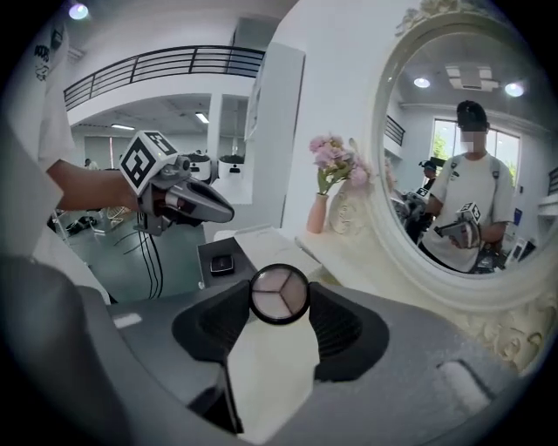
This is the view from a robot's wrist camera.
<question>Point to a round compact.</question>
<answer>279,295</answer>
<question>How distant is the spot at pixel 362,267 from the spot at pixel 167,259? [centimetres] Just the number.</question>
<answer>173.9</answer>
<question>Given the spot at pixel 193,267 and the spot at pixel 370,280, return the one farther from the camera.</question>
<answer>spot at pixel 193,267</answer>
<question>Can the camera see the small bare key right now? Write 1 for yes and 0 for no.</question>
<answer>0</answer>
